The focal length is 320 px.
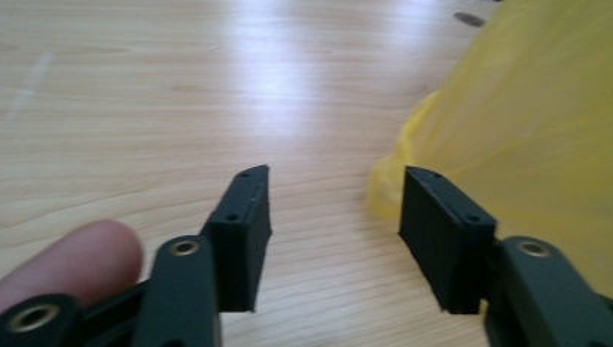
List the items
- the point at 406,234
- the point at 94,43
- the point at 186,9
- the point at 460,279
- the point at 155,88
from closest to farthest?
the point at 460,279, the point at 406,234, the point at 155,88, the point at 94,43, the point at 186,9

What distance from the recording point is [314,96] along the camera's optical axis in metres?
0.254

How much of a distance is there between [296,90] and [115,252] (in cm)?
20.4

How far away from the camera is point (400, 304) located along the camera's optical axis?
0.151 m

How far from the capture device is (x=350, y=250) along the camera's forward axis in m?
0.166

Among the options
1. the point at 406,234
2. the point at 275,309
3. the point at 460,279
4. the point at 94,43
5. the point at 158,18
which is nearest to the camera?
the point at 460,279

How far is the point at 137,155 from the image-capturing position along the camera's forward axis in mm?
184

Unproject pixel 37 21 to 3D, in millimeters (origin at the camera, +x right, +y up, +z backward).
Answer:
(-216, 122, -259)

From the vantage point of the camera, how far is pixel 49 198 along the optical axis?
157mm

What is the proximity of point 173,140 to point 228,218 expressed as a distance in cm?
13.9

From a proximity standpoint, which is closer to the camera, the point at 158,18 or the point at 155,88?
the point at 155,88

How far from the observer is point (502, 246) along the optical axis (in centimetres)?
6.8

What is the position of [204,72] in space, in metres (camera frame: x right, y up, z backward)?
(-0.079, 0.079, -0.251)

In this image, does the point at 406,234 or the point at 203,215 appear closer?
the point at 406,234

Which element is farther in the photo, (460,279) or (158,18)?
(158,18)

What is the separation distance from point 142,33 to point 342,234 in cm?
24.4

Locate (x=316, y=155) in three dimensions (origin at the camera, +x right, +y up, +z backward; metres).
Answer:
(0.006, 0.012, -0.209)

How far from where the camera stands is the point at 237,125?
215 mm

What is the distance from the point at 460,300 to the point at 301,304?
0.083 metres

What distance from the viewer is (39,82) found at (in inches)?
8.31

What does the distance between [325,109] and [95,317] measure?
0.208 meters

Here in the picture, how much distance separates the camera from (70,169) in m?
0.170

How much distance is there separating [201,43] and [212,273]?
264 mm
